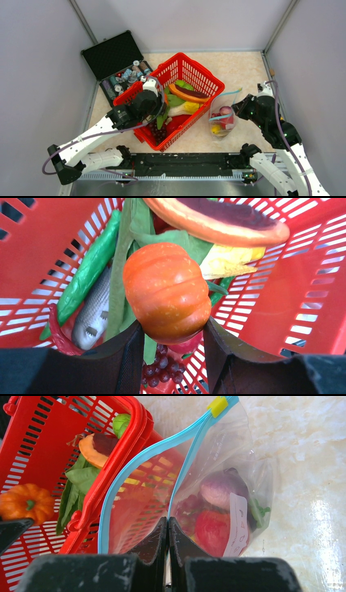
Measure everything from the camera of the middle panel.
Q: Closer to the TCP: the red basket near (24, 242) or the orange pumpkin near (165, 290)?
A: The orange pumpkin.
